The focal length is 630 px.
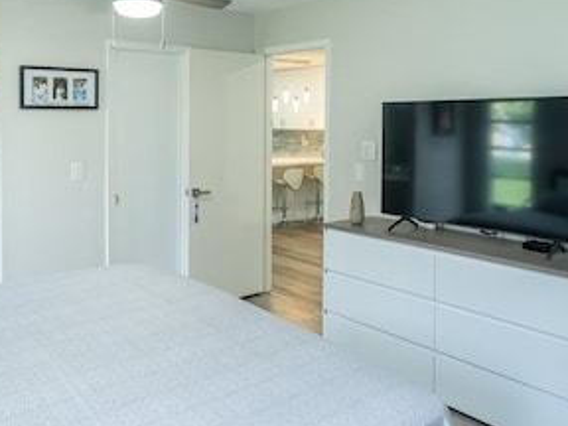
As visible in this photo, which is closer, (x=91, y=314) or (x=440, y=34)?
(x=91, y=314)

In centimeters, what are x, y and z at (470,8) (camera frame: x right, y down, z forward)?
(102, -112, 352)

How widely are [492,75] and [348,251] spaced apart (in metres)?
1.22

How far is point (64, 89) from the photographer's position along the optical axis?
4.10 m

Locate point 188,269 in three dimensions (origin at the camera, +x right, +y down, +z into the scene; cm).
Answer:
(-74, 43, 475)

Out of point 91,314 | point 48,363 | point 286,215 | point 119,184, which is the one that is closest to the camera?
point 48,363

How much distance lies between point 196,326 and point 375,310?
1588 mm

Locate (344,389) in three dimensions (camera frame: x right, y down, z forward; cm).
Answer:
(15, 45, 160)

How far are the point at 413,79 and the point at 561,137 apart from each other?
3.87ft

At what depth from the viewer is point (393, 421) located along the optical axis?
4.82 feet

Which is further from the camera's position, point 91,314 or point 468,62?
point 468,62

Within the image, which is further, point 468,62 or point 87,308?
point 468,62

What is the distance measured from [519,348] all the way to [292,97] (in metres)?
7.69

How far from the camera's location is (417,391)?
1.62 metres

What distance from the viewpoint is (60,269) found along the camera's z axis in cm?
418

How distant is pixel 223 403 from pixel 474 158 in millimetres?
2173

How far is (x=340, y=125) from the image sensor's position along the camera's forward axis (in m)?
4.39

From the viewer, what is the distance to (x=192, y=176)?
4.72 m

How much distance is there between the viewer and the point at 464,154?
10.7 feet

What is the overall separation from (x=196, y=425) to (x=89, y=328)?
0.79 m

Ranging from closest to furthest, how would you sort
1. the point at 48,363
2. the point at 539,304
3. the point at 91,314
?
the point at 48,363 < the point at 91,314 < the point at 539,304

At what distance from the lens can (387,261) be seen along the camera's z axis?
3348 mm

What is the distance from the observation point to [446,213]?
11.2 feet
